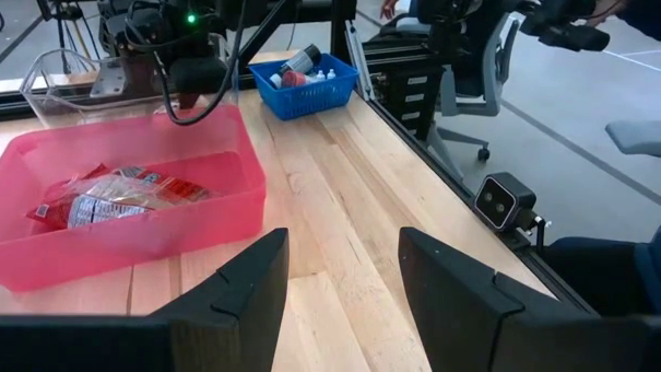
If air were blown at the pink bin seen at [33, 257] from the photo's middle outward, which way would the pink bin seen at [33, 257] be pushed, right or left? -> left
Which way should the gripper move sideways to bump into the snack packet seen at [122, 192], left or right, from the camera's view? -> left
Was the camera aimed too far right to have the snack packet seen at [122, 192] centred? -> yes
